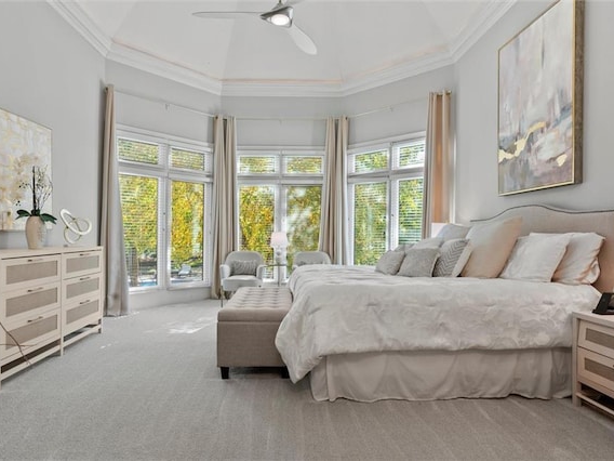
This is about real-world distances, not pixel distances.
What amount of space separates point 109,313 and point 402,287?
401cm

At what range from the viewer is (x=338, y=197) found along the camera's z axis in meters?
6.55

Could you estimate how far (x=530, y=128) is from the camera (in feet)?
12.3

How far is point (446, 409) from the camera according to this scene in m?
2.51

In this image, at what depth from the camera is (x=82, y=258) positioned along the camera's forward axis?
3905 millimetres

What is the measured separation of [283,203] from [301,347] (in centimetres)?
443

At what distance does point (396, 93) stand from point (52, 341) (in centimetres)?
522

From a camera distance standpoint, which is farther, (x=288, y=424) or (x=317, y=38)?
(x=317, y=38)

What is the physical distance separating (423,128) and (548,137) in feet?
7.86

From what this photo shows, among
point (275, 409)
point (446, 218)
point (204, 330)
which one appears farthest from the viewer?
point (446, 218)

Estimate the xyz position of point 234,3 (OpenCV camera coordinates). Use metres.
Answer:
(-1.02, -3.16, 5.82)

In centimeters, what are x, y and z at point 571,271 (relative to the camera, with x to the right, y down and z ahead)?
(183, 28, 295)

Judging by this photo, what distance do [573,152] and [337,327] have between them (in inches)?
89.2

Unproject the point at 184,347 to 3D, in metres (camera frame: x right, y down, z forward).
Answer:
(-1.12, 1.07, 3.78)

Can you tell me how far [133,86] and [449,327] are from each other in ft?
16.8

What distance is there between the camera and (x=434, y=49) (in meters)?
5.58

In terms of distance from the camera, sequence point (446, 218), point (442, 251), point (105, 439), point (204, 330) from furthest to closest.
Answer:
point (446, 218) > point (204, 330) > point (442, 251) > point (105, 439)

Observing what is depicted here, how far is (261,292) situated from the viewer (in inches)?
153

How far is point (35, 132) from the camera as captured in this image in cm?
381

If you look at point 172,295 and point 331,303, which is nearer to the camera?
point 331,303

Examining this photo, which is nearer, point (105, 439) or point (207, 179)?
point (105, 439)

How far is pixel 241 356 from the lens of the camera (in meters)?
2.94

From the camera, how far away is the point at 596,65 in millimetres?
3053
